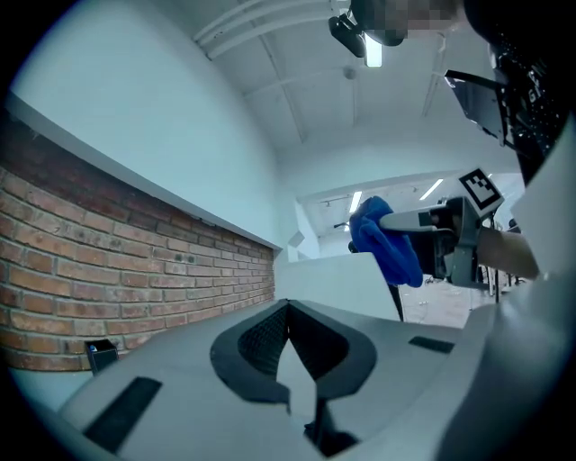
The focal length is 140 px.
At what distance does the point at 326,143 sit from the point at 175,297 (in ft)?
8.527

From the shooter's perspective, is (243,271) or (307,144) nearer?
(243,271)

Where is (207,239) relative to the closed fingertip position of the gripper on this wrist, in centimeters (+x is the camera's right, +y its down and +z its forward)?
(-49.0, -1.0, 64.6)

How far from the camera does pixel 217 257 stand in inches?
31.66

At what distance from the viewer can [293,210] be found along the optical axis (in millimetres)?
1737

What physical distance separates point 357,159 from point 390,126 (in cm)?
113.9

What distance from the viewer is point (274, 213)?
5.242ft

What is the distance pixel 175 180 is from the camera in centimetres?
46.4

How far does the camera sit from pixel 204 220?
2.486 ft

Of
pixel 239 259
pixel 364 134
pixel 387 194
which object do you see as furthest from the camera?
pixel 387 194

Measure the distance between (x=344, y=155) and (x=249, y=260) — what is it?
1.976 meters

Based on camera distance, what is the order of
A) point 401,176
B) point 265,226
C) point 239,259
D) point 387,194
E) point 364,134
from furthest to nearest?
1. point 387,194
2. point 364,134
3. point 401,176
4. point 265,226
5. point 239,259

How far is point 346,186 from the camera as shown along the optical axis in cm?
173.3

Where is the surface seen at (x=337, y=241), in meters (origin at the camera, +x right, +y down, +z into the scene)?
(2.066, 0.407, 5.411)

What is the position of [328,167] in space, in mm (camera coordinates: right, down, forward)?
(604, -944, 1848)

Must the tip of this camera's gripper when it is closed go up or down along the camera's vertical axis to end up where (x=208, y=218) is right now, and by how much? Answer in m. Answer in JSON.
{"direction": "up", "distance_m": 0.130}

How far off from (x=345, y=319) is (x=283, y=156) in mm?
2503

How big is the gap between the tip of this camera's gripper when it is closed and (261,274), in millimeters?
1269

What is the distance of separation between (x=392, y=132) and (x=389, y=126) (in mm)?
188

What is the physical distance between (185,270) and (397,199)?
5.262 metres

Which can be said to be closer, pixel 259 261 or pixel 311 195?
pixel 259 261

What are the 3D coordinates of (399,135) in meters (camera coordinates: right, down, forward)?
(1.894, -1.633, 1.615)

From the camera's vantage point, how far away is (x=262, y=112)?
1.519 m

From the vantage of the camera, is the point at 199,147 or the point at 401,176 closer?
the point at 199,147

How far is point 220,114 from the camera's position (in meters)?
0.802

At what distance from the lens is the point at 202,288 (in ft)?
2.120

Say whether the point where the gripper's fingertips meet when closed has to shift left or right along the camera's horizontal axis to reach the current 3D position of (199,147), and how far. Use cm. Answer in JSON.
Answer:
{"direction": "left", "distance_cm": 49.2}
